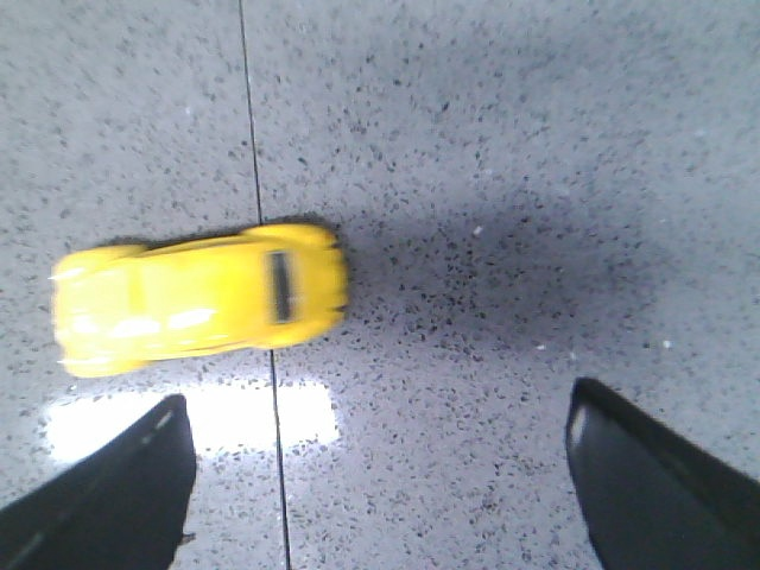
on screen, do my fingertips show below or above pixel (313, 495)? The fingertips appear above pixel (313, 495) in the image.
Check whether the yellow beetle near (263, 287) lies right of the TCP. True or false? False.
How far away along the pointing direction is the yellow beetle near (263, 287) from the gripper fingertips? Still 10.4 cm.
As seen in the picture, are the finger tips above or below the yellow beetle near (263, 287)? The finger tips appear below the yellow beetle near (263, 287) in the picture.
